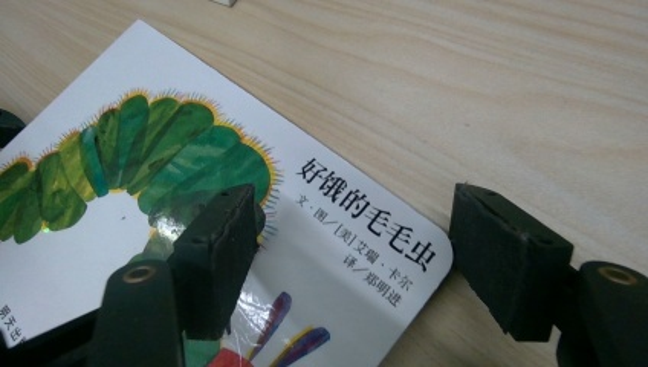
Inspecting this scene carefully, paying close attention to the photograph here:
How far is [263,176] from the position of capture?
0.437 ft

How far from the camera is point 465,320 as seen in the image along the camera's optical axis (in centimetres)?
9.9

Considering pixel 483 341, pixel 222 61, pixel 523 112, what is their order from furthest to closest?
pixel 222 61 → pixel 523 112 → pixel 483 341

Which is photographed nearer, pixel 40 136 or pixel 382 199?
pixel 382 199

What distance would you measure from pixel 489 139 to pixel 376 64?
0.181 feet

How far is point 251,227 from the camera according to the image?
93 millimetres

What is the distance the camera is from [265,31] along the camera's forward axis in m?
0.163

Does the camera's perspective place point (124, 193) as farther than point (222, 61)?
No

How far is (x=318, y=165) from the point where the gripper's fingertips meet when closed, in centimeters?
2.4

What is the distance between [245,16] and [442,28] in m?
0.098

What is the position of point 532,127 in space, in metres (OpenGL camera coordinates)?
(0.073, 0.019, -0.115)

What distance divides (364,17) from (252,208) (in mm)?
107

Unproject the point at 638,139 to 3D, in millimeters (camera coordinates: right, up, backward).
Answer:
(101, 14, -106)

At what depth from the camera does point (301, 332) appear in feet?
0.356

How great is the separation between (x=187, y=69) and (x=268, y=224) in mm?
96

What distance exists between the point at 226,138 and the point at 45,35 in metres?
0.166

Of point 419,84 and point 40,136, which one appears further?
point 40,136

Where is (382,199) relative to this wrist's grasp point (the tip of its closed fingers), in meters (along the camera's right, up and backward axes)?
(0.012, 0.001, -0.005)

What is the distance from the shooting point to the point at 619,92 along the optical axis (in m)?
0.112

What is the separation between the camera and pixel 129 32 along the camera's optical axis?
188mm

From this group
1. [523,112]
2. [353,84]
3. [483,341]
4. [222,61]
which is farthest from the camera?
[222,61]

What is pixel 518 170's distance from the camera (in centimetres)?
11.1

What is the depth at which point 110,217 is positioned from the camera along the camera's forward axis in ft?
0.452

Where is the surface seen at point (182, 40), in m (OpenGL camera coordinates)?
(-0.075, 0.076, -0.175)

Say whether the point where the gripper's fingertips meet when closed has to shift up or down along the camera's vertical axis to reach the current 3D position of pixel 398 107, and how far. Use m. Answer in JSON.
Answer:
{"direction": "up", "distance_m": 0.036}

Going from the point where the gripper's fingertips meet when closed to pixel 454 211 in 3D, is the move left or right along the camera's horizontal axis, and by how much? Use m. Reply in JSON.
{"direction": "right", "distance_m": 0.027}
